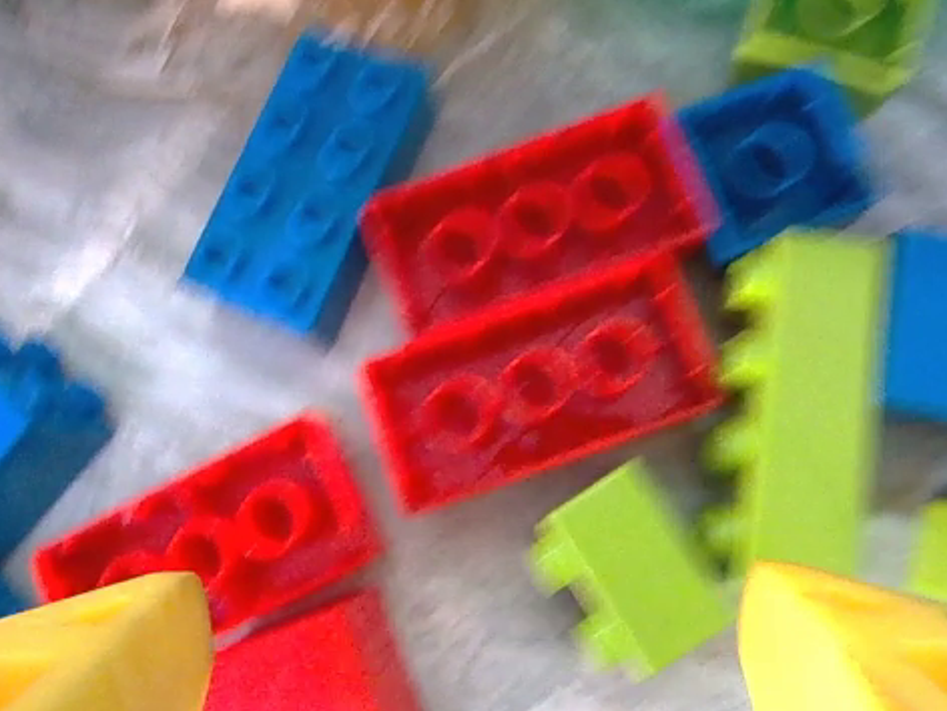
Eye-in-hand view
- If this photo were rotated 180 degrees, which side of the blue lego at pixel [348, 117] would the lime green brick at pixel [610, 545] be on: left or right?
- Left
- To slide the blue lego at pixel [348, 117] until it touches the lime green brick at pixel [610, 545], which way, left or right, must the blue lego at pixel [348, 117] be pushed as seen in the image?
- Right
